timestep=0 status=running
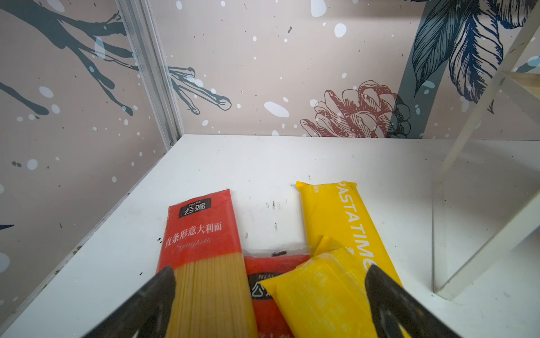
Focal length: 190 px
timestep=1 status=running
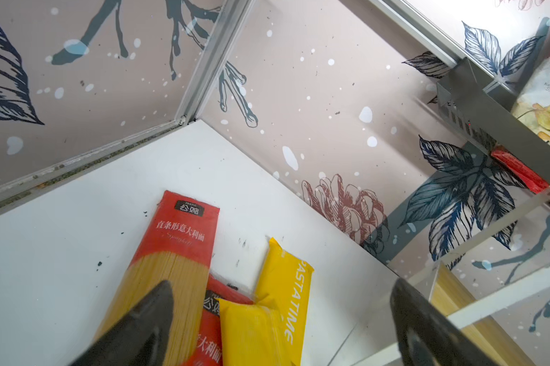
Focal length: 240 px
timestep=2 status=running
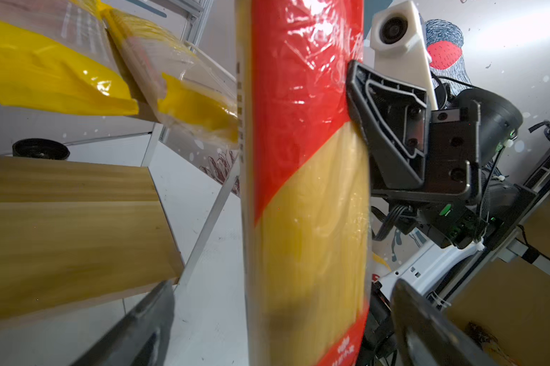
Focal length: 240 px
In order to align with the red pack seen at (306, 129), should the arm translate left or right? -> Right, no doubt.
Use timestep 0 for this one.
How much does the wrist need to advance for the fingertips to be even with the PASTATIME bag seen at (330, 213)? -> Approx. 12.6 centimetres.
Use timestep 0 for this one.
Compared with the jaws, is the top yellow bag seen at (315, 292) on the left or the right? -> Right, that's it.
